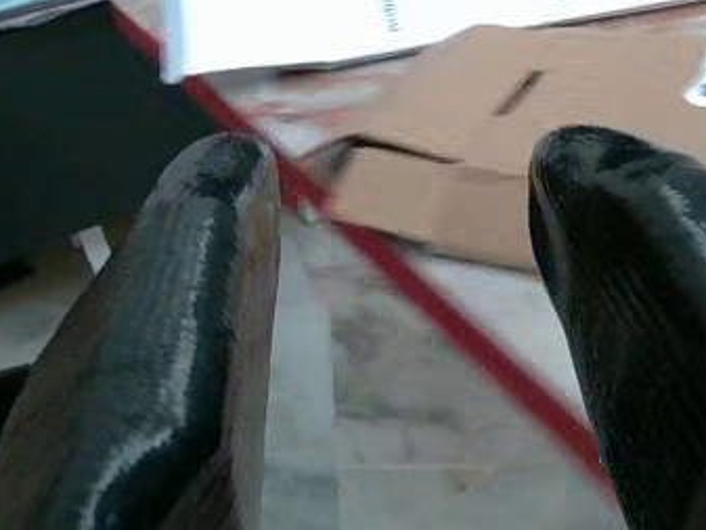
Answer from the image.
1. Is the point at [285, 59] at less than 44 centimeters from the camera?
yes
2. Camera-to-point at [313, 145] range?
~29.0 centimeters
3. Please tell me the depth of the point at [673, 227] as seen from the camera.
~6.8 centimeters
4. How much farther from the camera is the point at [468, 105] than the point at [589, 401]?
~18.8 centimeters
5. What's the camera's distance to the point at [587, 109]?
~26.1 centimeters
